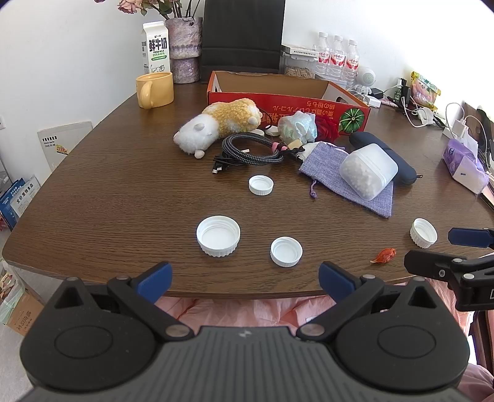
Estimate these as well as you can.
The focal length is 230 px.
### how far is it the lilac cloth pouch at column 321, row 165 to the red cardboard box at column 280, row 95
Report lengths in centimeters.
15.6 centimeters

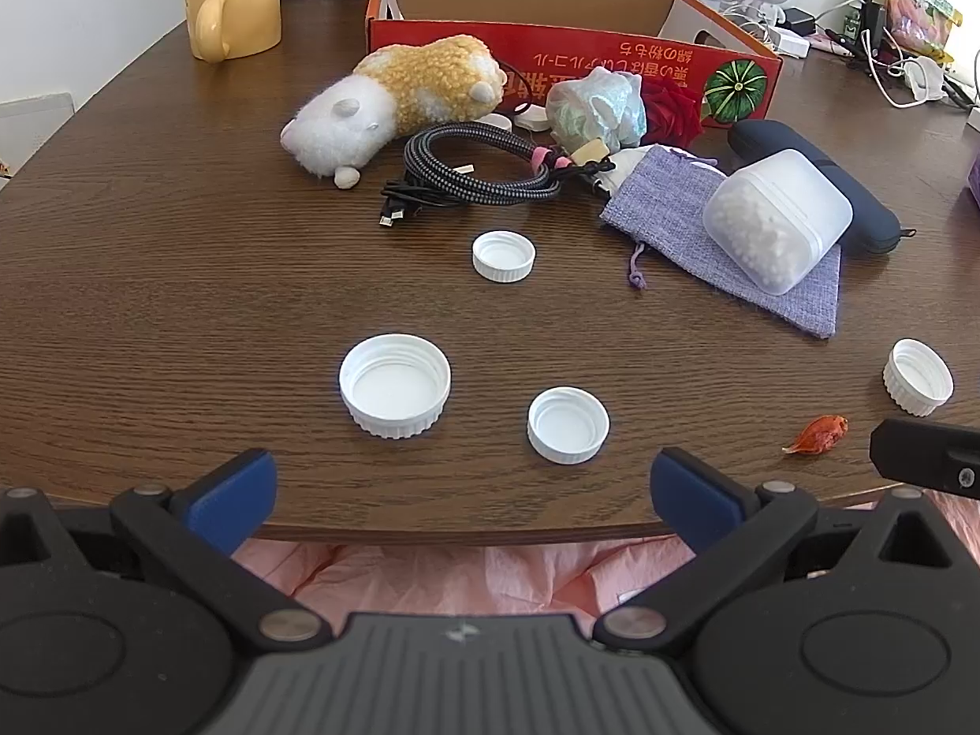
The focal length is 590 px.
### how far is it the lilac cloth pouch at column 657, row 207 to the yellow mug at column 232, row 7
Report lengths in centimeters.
41.8 centimeters

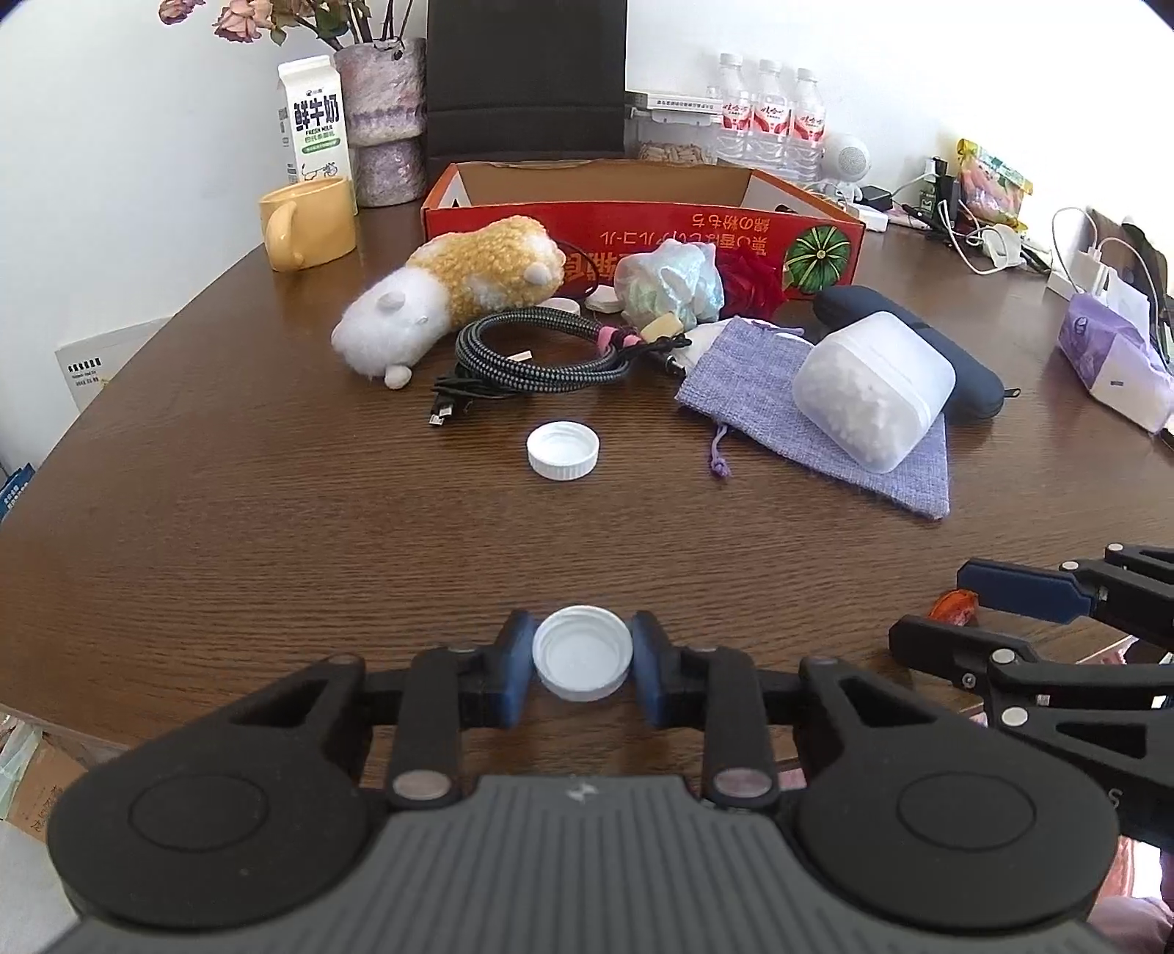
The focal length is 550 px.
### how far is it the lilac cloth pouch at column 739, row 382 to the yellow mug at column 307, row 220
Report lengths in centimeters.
41.8 centimeters

